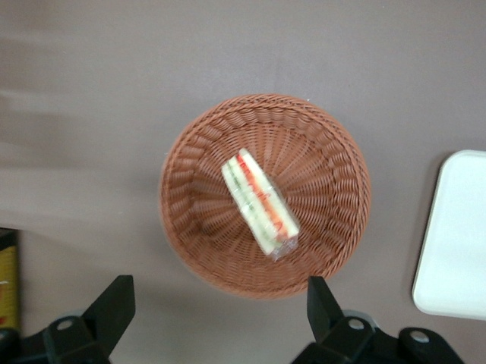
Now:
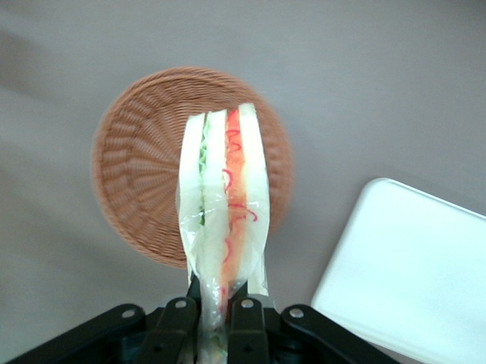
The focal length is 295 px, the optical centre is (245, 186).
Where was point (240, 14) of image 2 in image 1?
[265, 26]
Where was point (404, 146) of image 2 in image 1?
[473, 112]
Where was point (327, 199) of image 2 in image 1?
[403, 188]
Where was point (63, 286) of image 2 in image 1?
[159, 341]
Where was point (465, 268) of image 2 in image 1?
out of view
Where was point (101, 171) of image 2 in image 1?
[173, 224]
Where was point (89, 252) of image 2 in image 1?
[175, 304]
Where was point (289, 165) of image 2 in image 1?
[364, 168]
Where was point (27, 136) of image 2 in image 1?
[87, 209]
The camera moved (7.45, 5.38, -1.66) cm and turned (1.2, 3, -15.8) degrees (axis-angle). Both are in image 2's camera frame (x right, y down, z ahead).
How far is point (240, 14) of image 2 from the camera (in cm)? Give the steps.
Same point in image 1: (265, 26)
Lens distortion: small
With the camera's turn undone = (265, 26) rotated by (-1.2, -3, 15.8) degrees = (291, 44)
Shift in x = 291 - 240 = 51 px
Pixels from centre = 291 - 245 = 46 px
Depth = (focal length * move right - pixels from centre * move ahead) / shift = (295 * 7.45 - 46 * (-1.66)) / 51 = (2197.75 - (-76.36)) / 51 = 2274.11 / 51 = 44.6 cm
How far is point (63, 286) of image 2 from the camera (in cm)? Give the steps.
Same point in image 1: (159, 341)
Lens distortion: small
With the camera's turn undone = (159, 341) rotated by (-1.2, -3, 15.8) degrees = (100, 320)
Shift in x = 100 - 63 = 37 px
Pixels from centre = 100 - 245 = -145 px
Depth = (focal length * move right - pixels from centre * move ahead) / shift = (295 * 7.45 - (-145) * (-1.66)) / 37 = (2197.75 - 240.7) / 37 = 1957.05 / 37 = 52.9 cm
